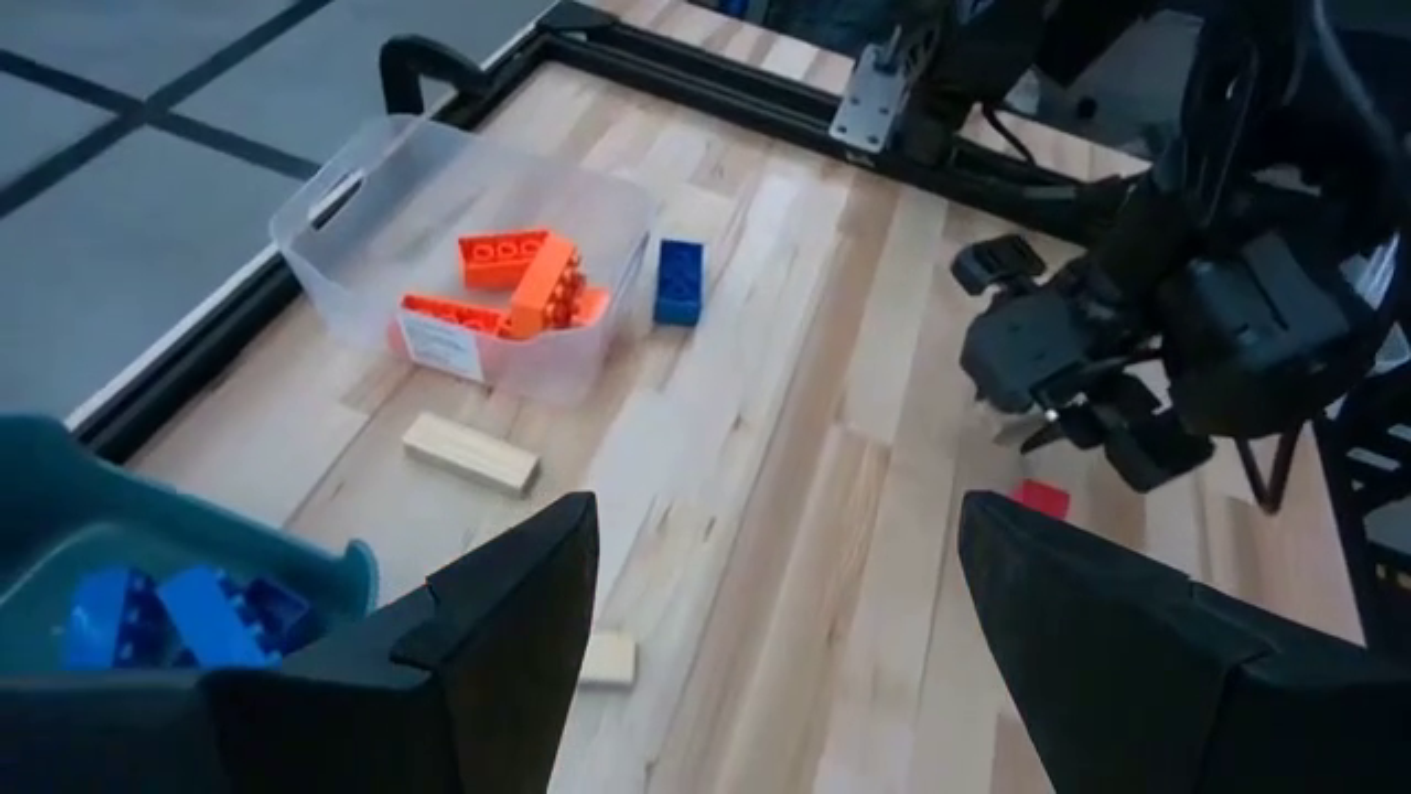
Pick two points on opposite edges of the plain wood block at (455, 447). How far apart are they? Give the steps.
Actual size ≈ 7.8 cm
Endpoints: (409, 429), (532, 478)
Size in pixels = sqrt((532 - 409)^2 + (478 - 429)^2) = 132 px
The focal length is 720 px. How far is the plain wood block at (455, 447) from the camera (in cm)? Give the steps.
Distance from the camera = focal length * actual size / size in pixels = 720 * 7.8 / 132 = 42.5 cm
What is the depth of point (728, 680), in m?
0.374
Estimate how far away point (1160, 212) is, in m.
0.327
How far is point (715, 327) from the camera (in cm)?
52.1
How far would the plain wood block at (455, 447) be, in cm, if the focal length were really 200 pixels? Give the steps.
Distance from the camera = focal length * actual size / size in pixels = 200 * 7.8 / 132 = 11.8 cm
